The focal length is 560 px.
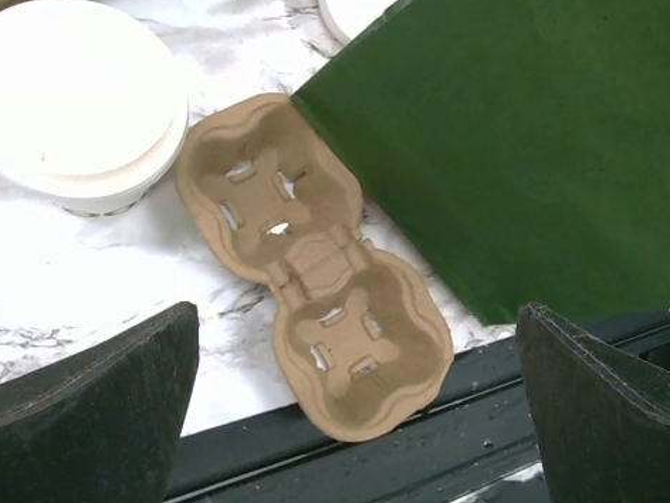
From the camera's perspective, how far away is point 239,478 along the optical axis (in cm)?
34.9

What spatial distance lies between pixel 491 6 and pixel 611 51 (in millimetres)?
53

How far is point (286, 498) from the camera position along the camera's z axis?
1.164 feet

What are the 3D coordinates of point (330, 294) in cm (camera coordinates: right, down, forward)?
(-0.2, 2.7, 34.5)

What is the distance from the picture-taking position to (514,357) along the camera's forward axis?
0.426 meters

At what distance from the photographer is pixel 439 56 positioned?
0.864 ft

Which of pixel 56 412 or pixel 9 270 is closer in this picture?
pixel 56 412

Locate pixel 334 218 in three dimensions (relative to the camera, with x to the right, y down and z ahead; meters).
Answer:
(0.000, -0.022, 0.363)

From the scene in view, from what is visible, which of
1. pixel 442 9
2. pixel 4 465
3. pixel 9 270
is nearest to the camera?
pixel 4 465

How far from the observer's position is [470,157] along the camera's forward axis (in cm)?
29.8

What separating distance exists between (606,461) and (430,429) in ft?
1.044

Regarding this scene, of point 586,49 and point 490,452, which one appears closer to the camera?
point 586,49

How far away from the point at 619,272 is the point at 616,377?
0.739ft

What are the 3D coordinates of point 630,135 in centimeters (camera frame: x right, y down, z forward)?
(13.0, -5.1, 23.3)

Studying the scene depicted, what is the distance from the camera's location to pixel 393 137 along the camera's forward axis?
0.321m

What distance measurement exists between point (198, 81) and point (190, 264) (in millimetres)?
123

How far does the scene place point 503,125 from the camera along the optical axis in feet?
0.886

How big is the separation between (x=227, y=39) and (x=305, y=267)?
0.174m

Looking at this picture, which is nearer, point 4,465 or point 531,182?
point 4,465

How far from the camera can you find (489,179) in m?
0.301

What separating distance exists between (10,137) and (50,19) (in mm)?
56

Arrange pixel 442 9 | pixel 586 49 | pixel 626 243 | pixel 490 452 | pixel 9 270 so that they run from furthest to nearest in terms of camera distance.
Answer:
pixel 490 452, pixel 9 270, pixel 626 243, pixel 442 9, pixel 586 49

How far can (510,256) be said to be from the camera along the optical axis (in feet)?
1.100
